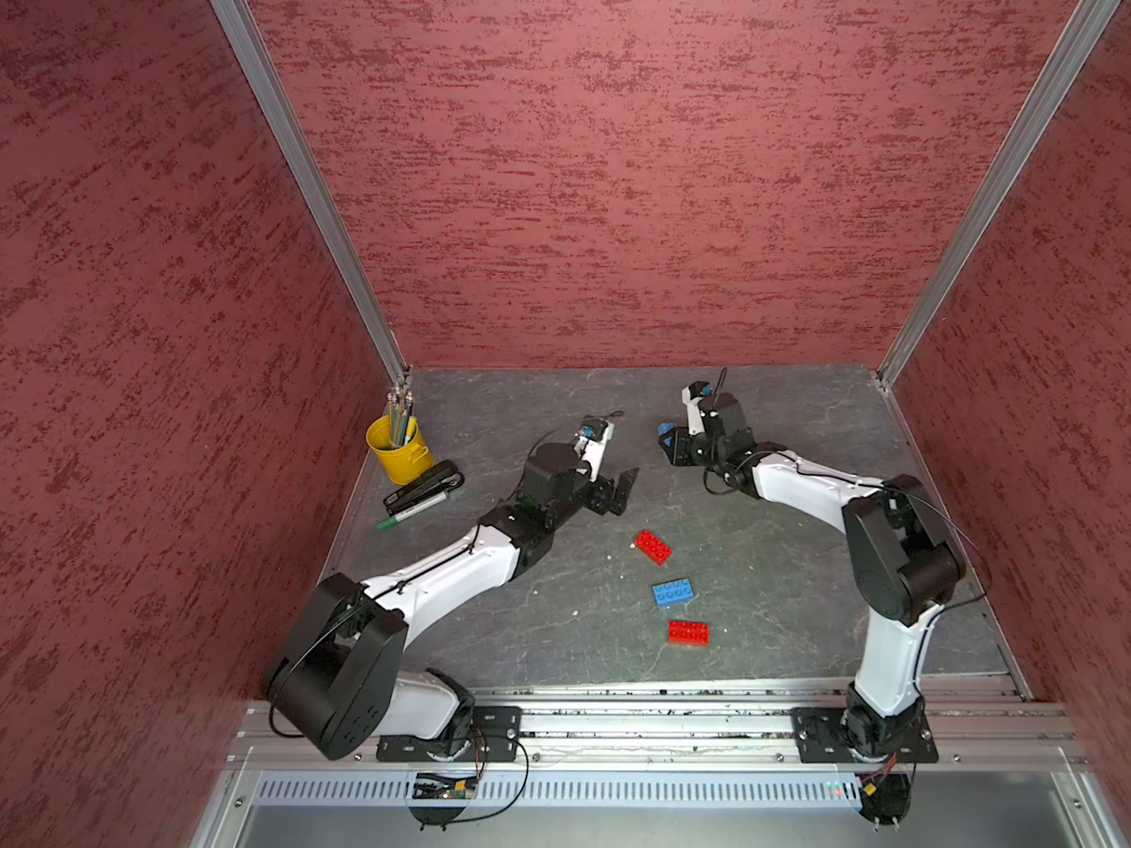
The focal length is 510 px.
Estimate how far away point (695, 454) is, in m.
0.85
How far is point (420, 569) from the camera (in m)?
0.51
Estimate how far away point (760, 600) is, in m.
0.89
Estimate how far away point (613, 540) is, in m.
0.96
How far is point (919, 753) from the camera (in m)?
0.72
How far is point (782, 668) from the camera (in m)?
0.82
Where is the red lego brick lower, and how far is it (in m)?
(679, 632), 0.838 m
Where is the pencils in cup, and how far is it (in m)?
(401, 411), 0.944 m
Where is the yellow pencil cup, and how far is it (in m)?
(403, 463), 0.978 m
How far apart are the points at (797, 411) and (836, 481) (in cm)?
60.6
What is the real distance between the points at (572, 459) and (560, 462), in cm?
1.9
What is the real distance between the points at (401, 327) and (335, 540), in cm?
48.2
